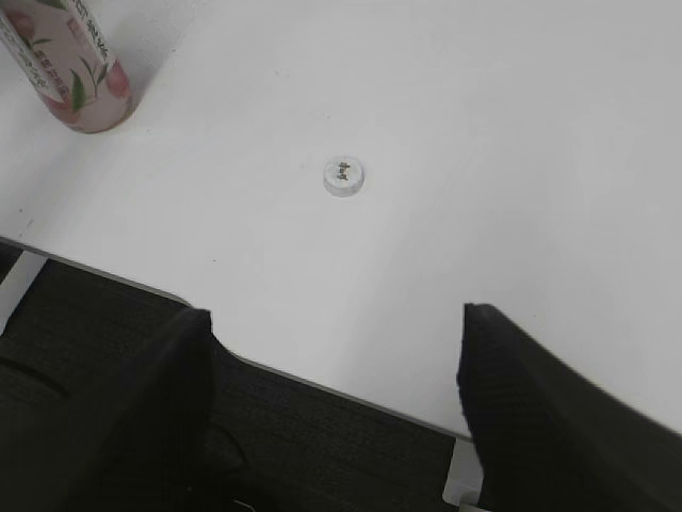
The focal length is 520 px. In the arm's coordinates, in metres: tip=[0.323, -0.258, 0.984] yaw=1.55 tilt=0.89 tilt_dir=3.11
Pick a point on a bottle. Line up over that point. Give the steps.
Bottle: pixel (53, 37)
Going straight down, the gripper lands at: (323, 478)
Offset right in the picture: about -0.183 m
Offset up in the picture: about 0.246 m
Picture right, in the arm's axes = (cos(yaw), sin(yaw)) = (cos(1.55), sin(1.55)) = (0.021, 1.000)
Picture up, in the arm's axes = (-sin(yaw), cos(yaw)) = (-1.000, 0.021)
Move = offset right * picture right + offset up * picture up = -0.183 * (0.021, 1.000) + 0.246 * (-1.000, 0.021) = (-0.250, -0.178) m
Goal = tip + move = (0.323, -0.258) + (-0.250, -0.178) = (0.073, -0.436) m
Distance to move = sqrt((-0.250)^2 + (-0.178)^2) = 0.307 m
Lined up to begin with (within 0.02 m)? 0.307 >= 0.02, so no
